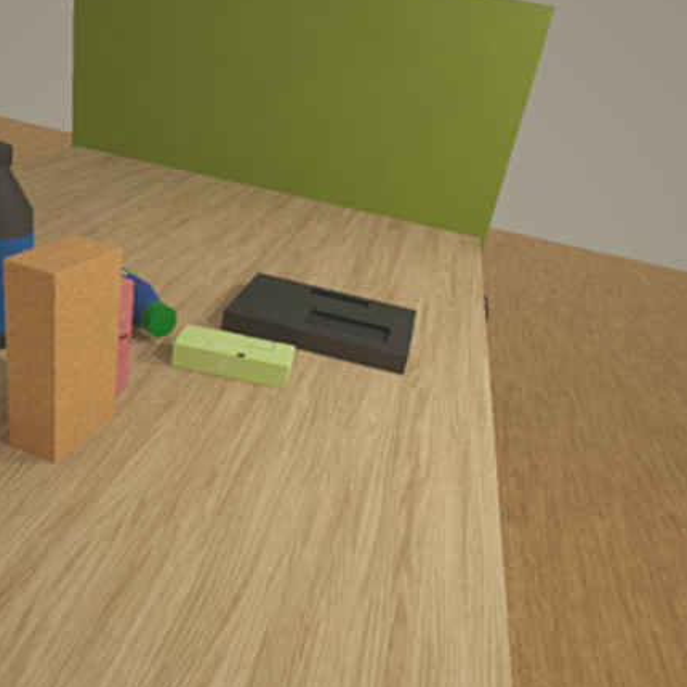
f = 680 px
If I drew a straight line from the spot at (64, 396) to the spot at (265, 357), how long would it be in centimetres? 18.9 cm
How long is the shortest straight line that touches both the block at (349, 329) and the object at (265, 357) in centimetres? 4.2 cm
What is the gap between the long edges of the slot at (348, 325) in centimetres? 4.0 cm
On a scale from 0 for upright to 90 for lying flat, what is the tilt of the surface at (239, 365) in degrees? 1°
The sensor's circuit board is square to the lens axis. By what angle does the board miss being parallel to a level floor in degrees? 65°
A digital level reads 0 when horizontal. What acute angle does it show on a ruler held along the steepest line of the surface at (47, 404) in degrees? 90°
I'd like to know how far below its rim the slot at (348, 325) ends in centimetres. 0.6 cm
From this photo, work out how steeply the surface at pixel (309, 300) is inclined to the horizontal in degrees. 2°
